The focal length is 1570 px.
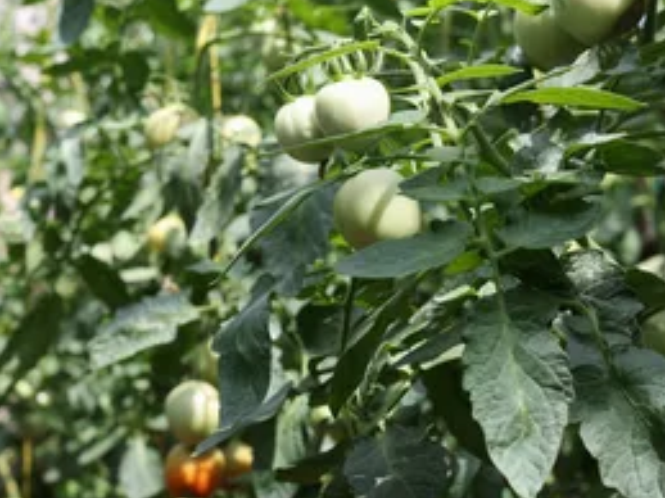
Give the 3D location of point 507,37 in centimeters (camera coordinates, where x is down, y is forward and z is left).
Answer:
(-27, 203, -22)

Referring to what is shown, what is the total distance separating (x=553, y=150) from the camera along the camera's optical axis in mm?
940

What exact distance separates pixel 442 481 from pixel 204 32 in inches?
36.2

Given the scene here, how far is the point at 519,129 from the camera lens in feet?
3.59

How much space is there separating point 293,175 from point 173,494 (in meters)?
0.53

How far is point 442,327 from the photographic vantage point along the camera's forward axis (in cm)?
92

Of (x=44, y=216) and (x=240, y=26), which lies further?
(x=240, y=26)

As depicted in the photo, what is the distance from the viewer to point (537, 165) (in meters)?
0.94

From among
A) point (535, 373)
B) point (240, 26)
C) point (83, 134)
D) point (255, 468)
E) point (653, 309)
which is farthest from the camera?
point (240, 26)

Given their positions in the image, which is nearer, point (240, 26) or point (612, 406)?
point (612, 406)

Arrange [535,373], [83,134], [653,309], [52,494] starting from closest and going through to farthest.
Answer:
1. [535,373]
2. [653,309]
3. [83,134]
4. [52,494]

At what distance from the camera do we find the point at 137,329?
4.25ft

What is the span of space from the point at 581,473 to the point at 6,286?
1.48 m

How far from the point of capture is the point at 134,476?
6.58 ft

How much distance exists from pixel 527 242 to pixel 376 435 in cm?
19

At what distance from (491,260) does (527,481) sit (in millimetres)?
139

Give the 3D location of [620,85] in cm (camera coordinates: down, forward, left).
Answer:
(-11, 104, -19)

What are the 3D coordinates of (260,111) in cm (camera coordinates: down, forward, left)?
(-20, 232, 11)

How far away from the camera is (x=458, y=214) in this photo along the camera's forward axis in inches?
35.5

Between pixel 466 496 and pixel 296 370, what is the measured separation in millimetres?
193

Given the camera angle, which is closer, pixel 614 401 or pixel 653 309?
pixel 614 401

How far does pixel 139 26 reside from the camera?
9.47ft

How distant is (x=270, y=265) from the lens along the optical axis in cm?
97
